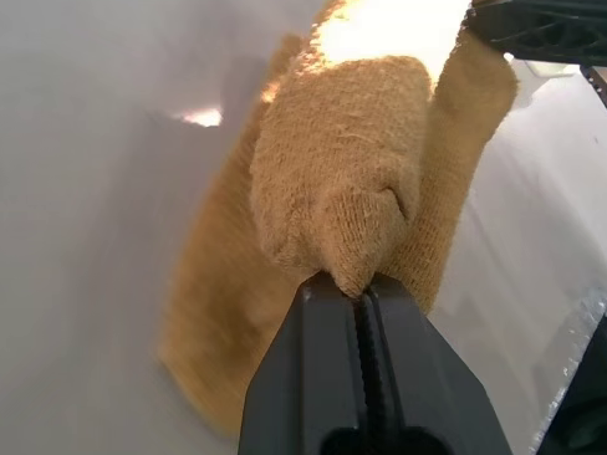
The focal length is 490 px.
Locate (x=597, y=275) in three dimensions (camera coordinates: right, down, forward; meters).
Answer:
(0.196, 0.032, 0.325)

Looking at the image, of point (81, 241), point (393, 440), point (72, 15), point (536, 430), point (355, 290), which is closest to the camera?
point (393, 440)

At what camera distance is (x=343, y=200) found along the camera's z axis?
8.8 centimetres

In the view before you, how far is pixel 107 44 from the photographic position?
0.15 metres

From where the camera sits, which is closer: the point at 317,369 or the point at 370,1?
the point at 317,369

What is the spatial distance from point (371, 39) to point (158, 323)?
0.09 metres

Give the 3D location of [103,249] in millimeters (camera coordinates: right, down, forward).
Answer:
(-47, 5, 116)

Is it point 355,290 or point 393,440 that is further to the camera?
point 355,290

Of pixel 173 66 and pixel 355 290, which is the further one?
pixel 173 66

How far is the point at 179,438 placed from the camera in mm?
105

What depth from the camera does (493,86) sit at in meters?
0.19

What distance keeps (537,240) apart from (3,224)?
272 mm

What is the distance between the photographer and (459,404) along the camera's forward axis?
0.06 meters

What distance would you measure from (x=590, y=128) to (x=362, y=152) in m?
0.48

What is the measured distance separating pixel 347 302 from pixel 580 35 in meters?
0.17

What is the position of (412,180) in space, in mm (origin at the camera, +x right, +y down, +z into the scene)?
(23, -10, 103)

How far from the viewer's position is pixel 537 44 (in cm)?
19.1

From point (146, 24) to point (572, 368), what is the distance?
0.25m

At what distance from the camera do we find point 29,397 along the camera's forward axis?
0.303 feet

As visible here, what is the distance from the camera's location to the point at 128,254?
118mm

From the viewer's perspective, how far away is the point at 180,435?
10.5cm

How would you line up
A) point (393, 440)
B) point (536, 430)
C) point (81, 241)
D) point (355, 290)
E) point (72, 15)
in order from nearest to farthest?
1. point (393, 440)
2. point (355, 290)
3. point (81, 241)
4. point (72, 15)
5. point (536, 430)

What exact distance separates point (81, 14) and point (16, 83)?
0.120 feet
